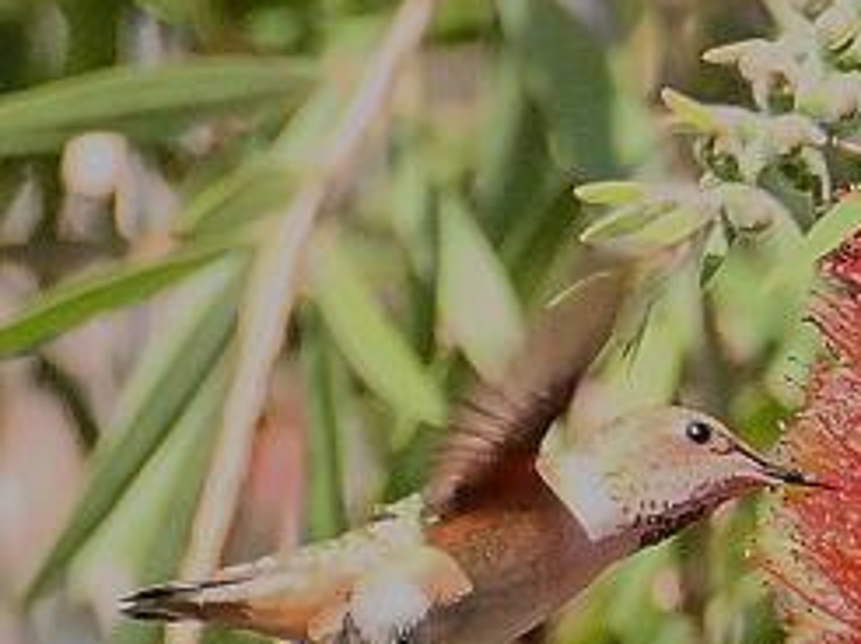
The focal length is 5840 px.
### Now find how far point (624, 600) is from the hovering hummingbird @ (488, 519). (Unit: millimeters) No need to be exact. Answer in a sentence.
The hovering hummingbird @ (488, 519) and point (624, 600) sit about 180 mm from each other.

### How far is point (8, 278) away from point (659, 600)? (Unit: millimeters) No need to be exact. Answer in a sentence.
distance from point (8, 278) to point (659, 600) is roughly 165 mm

### Find the depth of the hovering hummingbird @ (488, 519). (Unit: millimeters) No need to be exact. Answer in a sentence.
Judging by eye, the hovering hummingbird @ (488, 519) is 730 mm from the camera.

### What's the camera's distance to point (813, 47)? (Unit: millimeters) No need to be exact. Answer in a sentence.
Point (813, 47) sits 613 mm from the camera.

### How far does the camera sit from point (624, 600)? (Unit: millimeters) No need to be exact. Answer in a sentence.
The camera is separated from point (624, 600) by 908 mm.

### Compute the depth of point (659, 600) in camera coordinates. (Unit: millimeters) No need to be exact. Answer in a sentence.
In this image, the depth of point (659, 600) is roughly 909 mm.

### Does point (8, 278) lie beyond 700 mm of the camera? True or false?
True.

